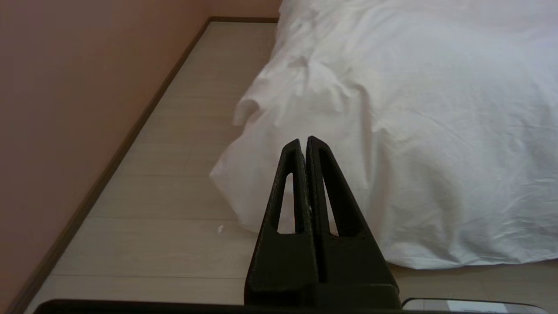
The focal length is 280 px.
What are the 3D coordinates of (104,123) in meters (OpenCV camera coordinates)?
(-0.640, -0.136, 1.039)

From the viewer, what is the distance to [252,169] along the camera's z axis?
59.0cm

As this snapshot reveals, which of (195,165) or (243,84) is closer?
(195,165)

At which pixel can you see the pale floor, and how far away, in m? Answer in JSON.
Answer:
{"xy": [165, 196], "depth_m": 1.004}

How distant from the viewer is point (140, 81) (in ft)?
4.270

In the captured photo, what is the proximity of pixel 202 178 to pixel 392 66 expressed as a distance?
78.7 cm

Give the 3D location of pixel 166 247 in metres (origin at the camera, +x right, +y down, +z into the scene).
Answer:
(-0.339, 0.262, 0.852)

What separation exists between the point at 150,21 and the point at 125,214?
3.195ft

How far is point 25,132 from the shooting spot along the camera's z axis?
0.713 meters

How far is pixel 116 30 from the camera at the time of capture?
1100mm

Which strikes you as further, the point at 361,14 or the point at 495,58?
the point at 361,14

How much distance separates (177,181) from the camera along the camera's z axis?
1061mm

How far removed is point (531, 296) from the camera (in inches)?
29.87

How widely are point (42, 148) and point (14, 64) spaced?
0.705 feet

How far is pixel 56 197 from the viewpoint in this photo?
819 mm

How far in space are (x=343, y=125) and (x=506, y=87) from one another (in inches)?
11.25

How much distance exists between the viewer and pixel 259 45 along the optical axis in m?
2.142

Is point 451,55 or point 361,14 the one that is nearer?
point 451,55
